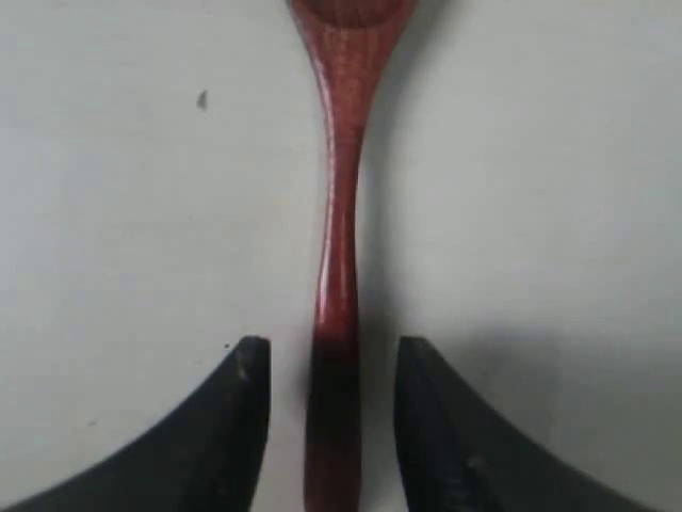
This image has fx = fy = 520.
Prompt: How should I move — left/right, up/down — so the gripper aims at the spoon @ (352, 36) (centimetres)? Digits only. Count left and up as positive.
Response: -0.4, 7.2

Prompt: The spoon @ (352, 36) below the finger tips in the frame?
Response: no

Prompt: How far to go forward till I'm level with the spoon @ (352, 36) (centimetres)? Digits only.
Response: 3.4

